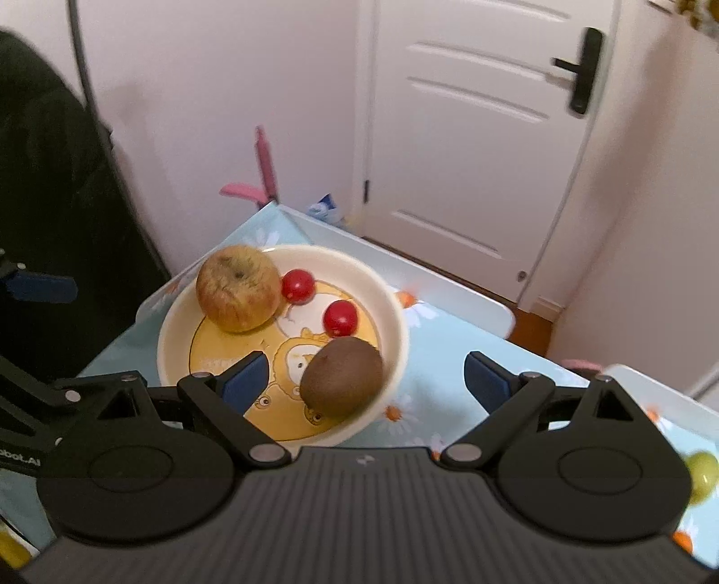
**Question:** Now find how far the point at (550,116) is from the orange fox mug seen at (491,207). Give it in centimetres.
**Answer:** no orange fox mug in this image

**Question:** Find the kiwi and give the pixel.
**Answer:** (342,382)

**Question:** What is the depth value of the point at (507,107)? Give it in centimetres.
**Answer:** 89.0

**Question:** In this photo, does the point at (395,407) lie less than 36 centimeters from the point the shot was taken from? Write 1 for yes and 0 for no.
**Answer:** 1

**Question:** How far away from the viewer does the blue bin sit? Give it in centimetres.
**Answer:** not in view

